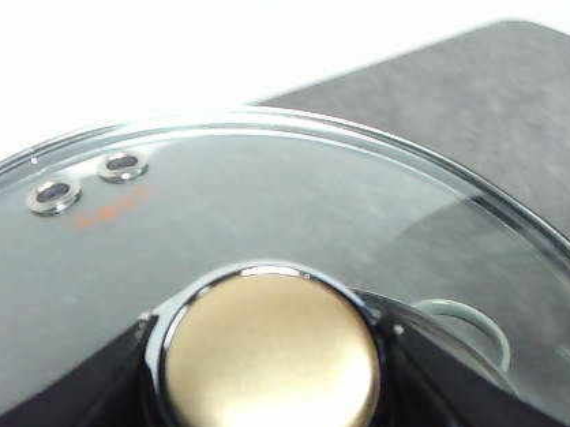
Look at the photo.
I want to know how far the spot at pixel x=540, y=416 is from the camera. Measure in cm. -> Close to 8.8 cm.
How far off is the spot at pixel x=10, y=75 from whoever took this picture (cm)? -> Its depth is about 65.4 cm.
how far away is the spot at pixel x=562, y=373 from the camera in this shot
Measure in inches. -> About 17.5 in from the camera.
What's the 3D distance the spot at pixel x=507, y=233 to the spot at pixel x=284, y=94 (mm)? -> My estimate is 660 mm.
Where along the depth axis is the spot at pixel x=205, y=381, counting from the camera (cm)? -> Close to 9.8 cm.
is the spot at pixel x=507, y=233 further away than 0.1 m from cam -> Yes.
